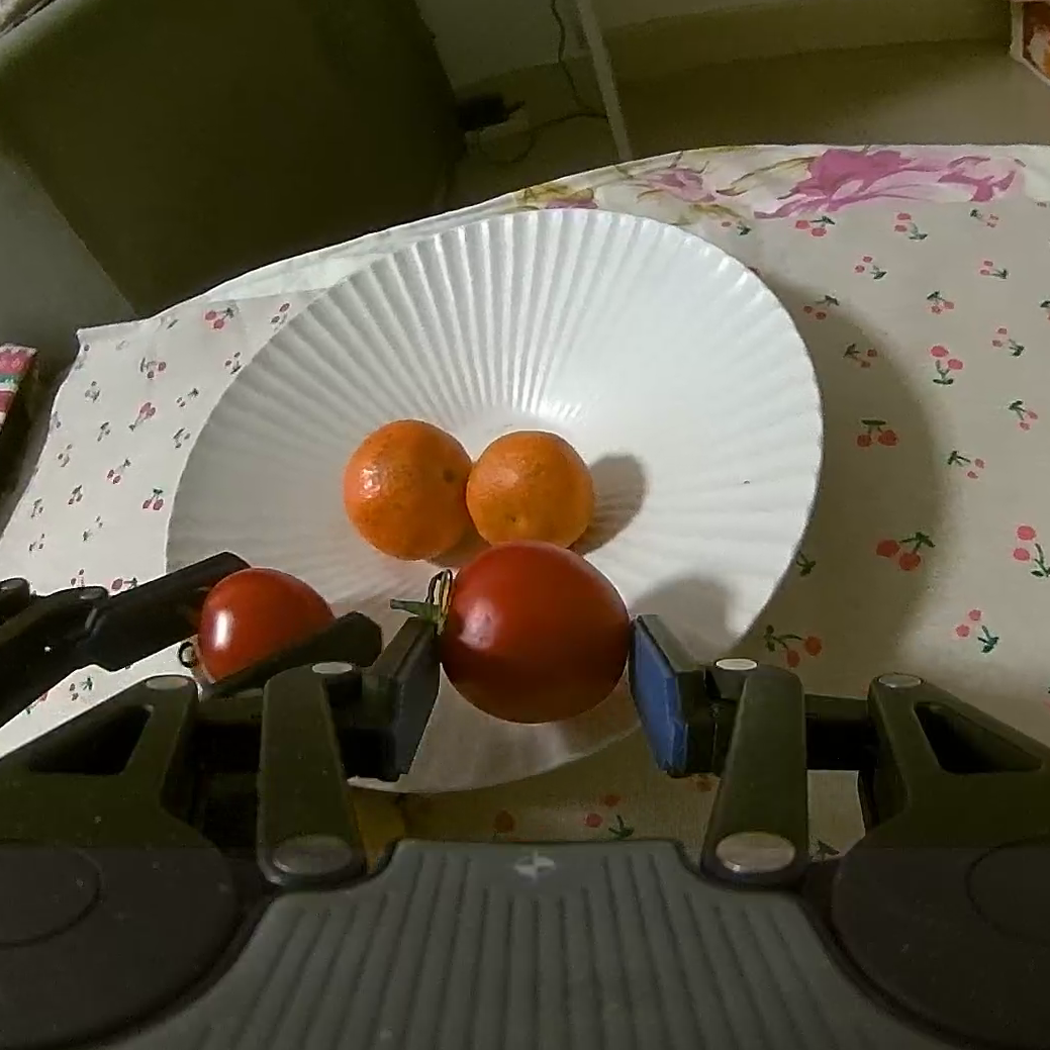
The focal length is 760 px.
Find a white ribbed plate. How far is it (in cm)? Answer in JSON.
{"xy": [625, 336], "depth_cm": 25.5}
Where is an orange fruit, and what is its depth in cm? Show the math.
Position in the image: (405, 477)
Endpoints: (405, 559), (407, 419)
Size in pixels = sqrt((407 - 405)**2 + (559 - 419)**2) = 140 px
Actual size ~ 4.3 cm
Distance = focal length * actual size / size in pixels = 760 * 4.3 / 140 = 23.3 cm
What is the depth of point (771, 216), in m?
0.314
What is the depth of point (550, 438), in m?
0.218
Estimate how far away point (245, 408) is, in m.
0.270
